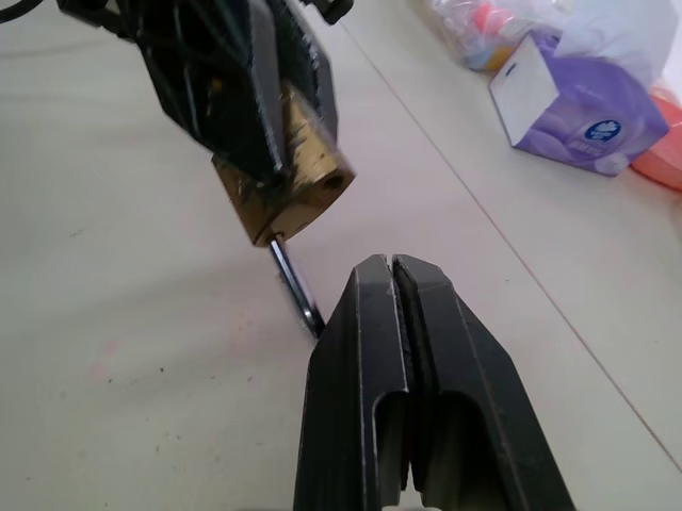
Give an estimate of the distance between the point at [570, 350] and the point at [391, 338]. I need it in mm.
Around 222 mm

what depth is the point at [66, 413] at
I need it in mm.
Around 143 mm

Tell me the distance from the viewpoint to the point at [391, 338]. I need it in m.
Around 0.065 m

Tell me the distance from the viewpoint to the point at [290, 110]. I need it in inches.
Around 3.5 in

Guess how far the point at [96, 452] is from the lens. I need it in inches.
Around 5.5 in

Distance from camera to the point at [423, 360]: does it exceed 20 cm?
No

